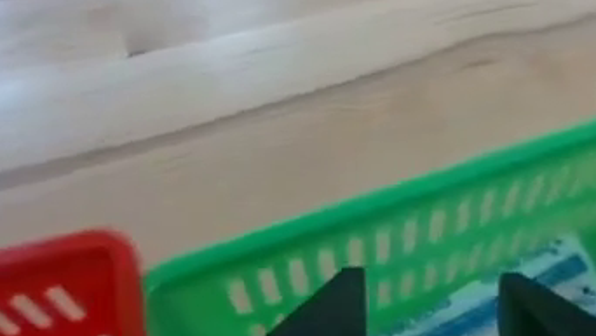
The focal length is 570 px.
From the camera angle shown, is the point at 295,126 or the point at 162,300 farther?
the point at 295,126

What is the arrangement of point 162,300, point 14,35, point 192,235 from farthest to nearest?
1. point 14,35
2. point 192,235
3. point 162,300

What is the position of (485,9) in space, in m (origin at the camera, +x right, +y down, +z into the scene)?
(0.077, -0.066, 0.228)

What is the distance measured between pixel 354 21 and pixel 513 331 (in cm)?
16.3

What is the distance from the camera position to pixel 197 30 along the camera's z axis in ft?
0.755

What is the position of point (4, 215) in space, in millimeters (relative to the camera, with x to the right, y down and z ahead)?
(-91, 15, 193)

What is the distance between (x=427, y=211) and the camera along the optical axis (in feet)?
0.425

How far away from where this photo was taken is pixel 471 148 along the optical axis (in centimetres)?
19.4

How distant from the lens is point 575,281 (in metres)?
0.158

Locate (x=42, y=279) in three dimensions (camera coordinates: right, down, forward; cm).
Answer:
(-5.2, 2.3, 12.4)

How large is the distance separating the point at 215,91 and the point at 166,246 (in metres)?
0.062

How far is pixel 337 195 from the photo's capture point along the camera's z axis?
18.8 cm

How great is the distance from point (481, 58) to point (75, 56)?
0.153 meters

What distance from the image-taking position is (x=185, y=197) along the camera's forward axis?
192 mm

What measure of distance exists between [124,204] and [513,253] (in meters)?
0.124

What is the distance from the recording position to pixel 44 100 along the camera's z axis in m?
0.217

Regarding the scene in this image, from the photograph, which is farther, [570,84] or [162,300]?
[570,84]

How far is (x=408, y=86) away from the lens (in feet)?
0.688

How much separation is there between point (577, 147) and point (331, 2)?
0.133 m

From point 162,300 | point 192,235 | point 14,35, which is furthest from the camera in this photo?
point 14,35

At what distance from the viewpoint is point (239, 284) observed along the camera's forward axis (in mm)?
126

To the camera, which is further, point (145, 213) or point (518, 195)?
point (145, 213)
